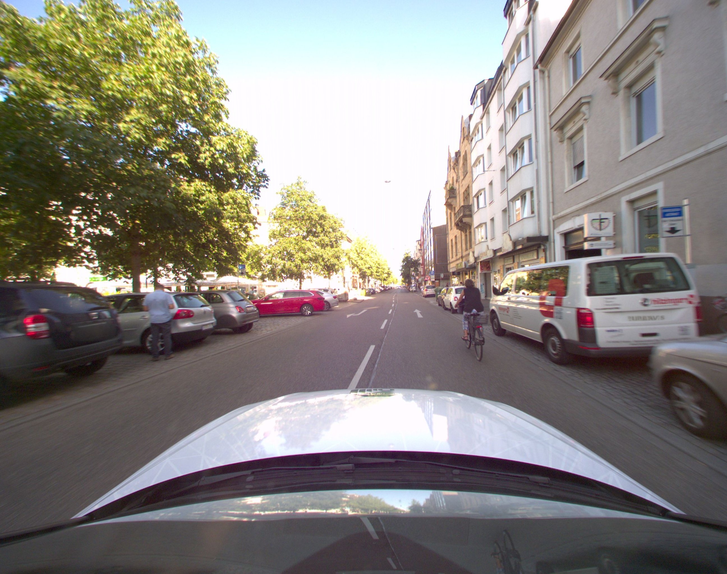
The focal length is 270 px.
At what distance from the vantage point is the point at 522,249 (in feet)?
51.5

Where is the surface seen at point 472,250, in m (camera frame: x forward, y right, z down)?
(27.63, 10.52, -3.55)

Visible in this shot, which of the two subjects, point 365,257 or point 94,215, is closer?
point 94,215

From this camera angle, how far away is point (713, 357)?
246 centimetres

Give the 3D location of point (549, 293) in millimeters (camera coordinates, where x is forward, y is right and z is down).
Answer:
(5227, 3465, 162)

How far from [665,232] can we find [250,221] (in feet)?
40.8

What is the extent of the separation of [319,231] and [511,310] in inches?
762

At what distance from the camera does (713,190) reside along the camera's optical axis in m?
6.18

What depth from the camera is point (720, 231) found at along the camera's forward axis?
6.07 metres

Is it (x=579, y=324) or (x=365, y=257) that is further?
(x=365, y=257)

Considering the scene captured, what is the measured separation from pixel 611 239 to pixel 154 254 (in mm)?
18325

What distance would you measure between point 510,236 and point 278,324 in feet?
42.6

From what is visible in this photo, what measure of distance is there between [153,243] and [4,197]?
709 centimetres

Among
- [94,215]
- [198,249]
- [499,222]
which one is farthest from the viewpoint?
[499,222]

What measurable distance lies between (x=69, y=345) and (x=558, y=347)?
24.8ft

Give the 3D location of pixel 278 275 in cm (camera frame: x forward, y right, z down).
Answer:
(2219, -731, -82)

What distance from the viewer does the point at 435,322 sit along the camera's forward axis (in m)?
11.5

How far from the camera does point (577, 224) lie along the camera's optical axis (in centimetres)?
1091

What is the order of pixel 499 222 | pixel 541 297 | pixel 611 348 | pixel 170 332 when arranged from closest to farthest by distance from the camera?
pixel 611 348 < pixel 541 297 < pixel 170 332 < pixel 499 222

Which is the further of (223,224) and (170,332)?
(223,224)

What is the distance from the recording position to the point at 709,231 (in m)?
6.29

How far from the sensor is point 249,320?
30.7ft

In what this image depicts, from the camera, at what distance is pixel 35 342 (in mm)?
3553
